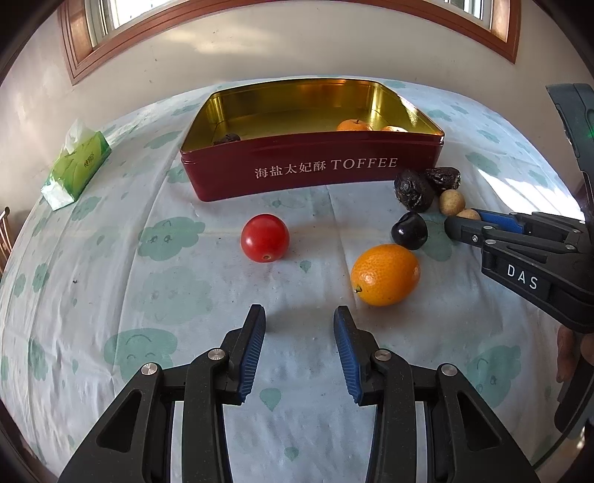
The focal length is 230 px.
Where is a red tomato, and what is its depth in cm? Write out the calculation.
Location: (265, 237)
Edge pixels: (240, 238), (289, 238)
Size in pixels = 289 - 240 = 49 px
Actual size ≈ 3.0 cm
Depth = focal length · actual size / size in pixels = 230 · 3.0 / 49 = 14.1 cm
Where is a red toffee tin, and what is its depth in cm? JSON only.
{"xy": [312, 174], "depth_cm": 17.9}
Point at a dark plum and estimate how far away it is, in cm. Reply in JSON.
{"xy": [409, 230], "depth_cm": 13.8}
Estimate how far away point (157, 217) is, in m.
0.182
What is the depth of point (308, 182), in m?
0.186
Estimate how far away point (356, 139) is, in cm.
15.4
